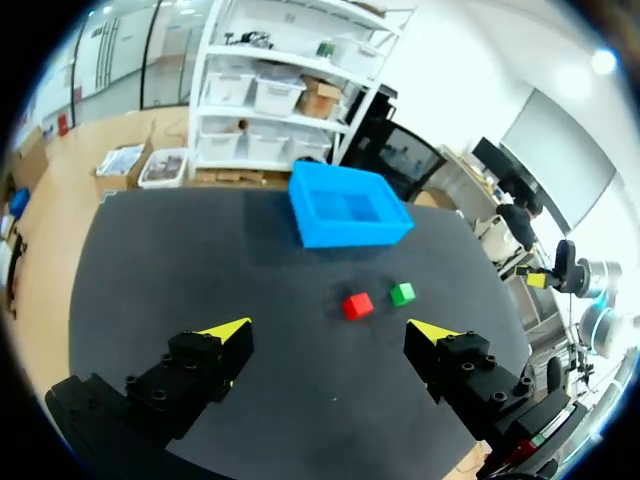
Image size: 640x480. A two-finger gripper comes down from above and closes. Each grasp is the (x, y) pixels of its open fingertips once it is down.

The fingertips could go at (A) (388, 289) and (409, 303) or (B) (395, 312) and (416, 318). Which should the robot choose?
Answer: A

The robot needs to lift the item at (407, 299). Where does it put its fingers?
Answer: [[388, 278], [411, 313]]

